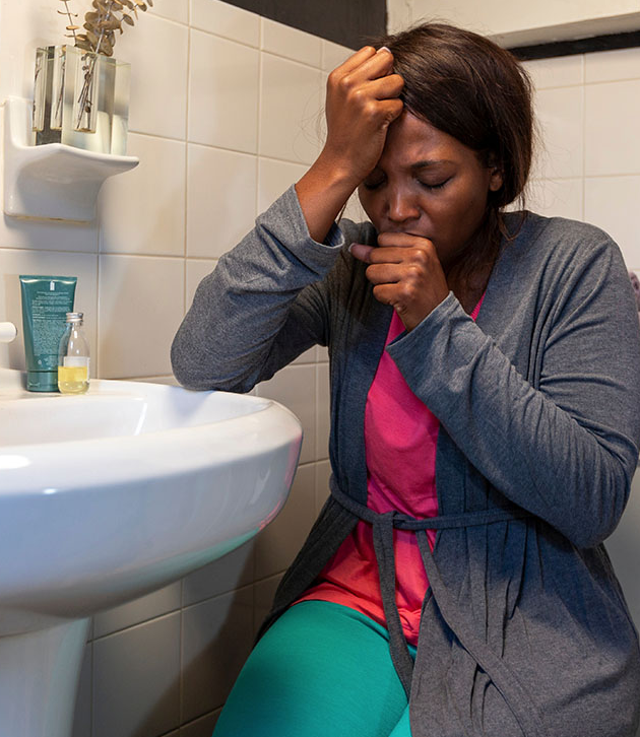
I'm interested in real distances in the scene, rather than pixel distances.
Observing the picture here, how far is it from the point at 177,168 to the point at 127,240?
0.15 metres

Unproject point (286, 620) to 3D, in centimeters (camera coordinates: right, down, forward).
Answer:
(-4, 31, 100)

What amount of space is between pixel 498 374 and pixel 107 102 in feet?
1.97

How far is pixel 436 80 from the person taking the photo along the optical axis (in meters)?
0.95

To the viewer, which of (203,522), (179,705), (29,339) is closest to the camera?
(203,522)

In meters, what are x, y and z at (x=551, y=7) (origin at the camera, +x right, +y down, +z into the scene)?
(0.43, -0.68, 1.55)

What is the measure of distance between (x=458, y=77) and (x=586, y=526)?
52 cm

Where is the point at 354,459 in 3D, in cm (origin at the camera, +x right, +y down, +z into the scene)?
(4, 12, 107)

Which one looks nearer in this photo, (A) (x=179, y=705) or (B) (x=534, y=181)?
(A) (x=179, y=705)

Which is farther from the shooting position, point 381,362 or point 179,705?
point 179,705

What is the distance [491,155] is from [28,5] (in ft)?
2.03

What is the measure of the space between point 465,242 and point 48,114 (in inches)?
21.3

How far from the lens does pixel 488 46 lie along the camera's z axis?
1006mm

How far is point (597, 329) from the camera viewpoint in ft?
3.04

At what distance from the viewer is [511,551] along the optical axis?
0.96m

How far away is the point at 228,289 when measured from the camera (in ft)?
3.13

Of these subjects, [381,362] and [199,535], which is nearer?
[199,535]

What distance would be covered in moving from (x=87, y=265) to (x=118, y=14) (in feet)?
1.20

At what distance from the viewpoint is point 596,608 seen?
92cm

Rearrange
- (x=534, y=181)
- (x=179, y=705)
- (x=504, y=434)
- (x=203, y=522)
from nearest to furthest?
(x=203, y=522) → (x=504, y=434) → (x=179, y=705) → (x=534, y=181)

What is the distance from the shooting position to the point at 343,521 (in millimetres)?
1074

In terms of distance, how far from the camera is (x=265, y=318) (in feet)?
3.18

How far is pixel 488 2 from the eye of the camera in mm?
1626
